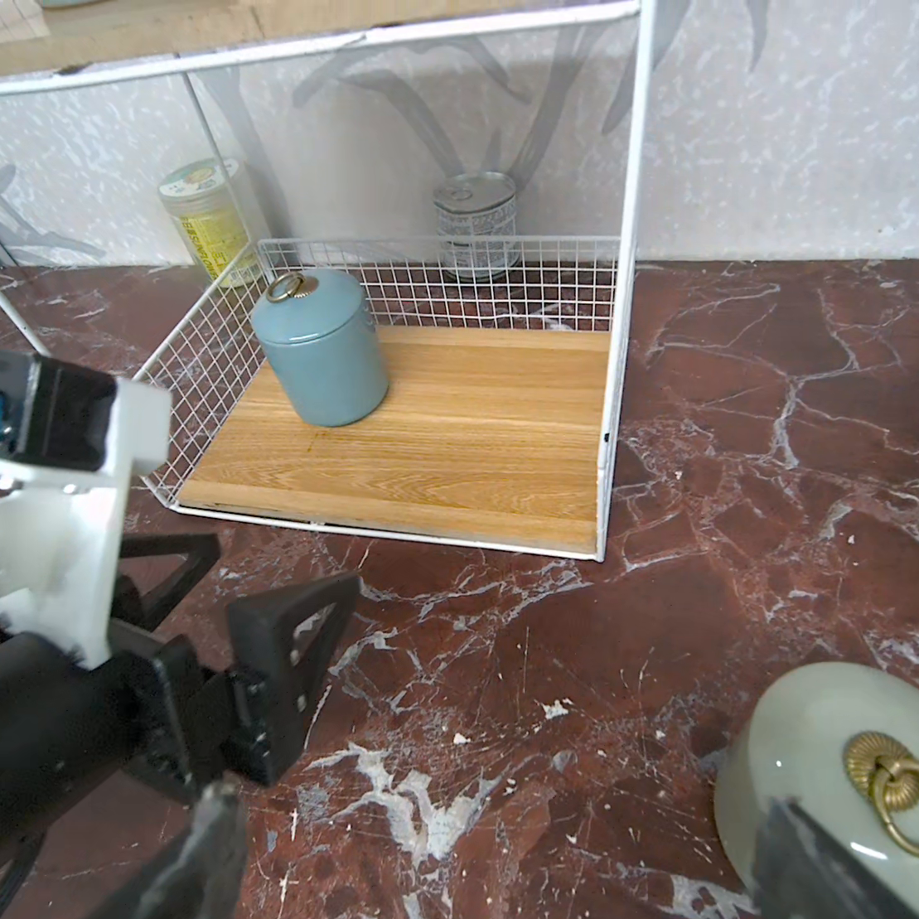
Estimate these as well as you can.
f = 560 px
how far away is the silver can from the camera in this shot
[A] 49.2 centimeters
[B] 72.1 centimeters
-> A
how far away is the small blue canister from the camera in this shot
[A] 75.1 centimeters
[B] 160.0 centimeters
[C] 35.3 centimeters
[D] 340.5 centimeters
-> C
For the small blue canister, is its width over 4 centimeters?
[A] No
[B] Yes
-> B
